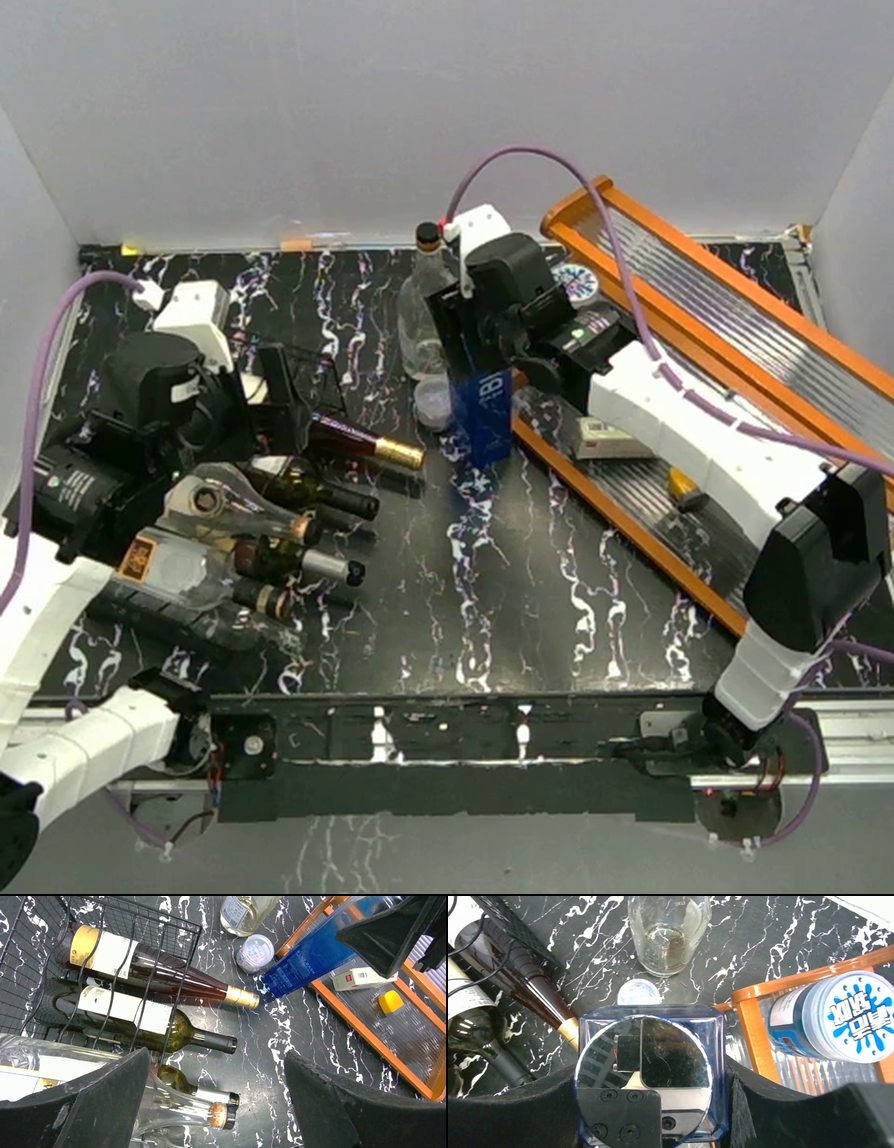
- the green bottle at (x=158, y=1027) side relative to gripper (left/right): left
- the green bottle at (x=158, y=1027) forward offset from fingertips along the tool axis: 12.0 centimetres
